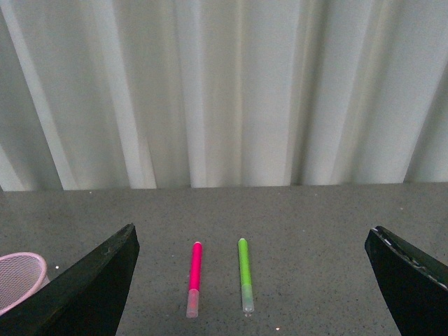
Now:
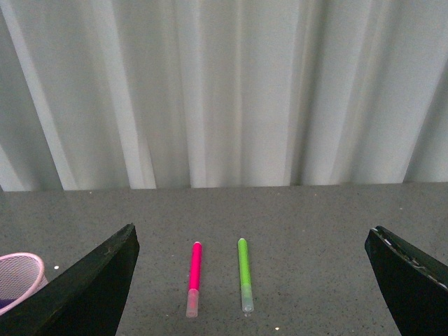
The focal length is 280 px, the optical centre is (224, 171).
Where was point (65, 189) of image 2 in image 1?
[65, 189]
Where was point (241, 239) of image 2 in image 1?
[242, 239]
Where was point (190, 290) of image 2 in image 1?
[191, 290]
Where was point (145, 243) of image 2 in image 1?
[145, 243]
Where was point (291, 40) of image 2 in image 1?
[292, 40]
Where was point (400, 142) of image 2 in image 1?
[401, 142]
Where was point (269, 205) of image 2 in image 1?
[269, 205]
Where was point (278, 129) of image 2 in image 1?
[278, 129]
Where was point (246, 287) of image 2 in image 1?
[247, 287]
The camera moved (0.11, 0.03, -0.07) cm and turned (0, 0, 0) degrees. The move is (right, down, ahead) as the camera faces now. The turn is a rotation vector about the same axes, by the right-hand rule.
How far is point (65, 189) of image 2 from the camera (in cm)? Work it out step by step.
Match in image 1: (65, 189)
Lens distortion: small
Corrected for the turn = (65, 189) rotated by (0, 0, 0) degrees = (65, 189)
Shift in x = 65 - 65 = 0 px, too small to triangulate
Estimated depth ≈ 67.2 cm
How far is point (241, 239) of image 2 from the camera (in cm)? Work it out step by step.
Match in image 1: (242, 239)
Lens distortion: small
Corrected for the turn = (242, 239) rotated by (0, 0, 0) degrees = (242, 239)
Shift in x = 242 - 241 = 1 px, too small to triangulate
Estimated depth ≈ 49.0 cm
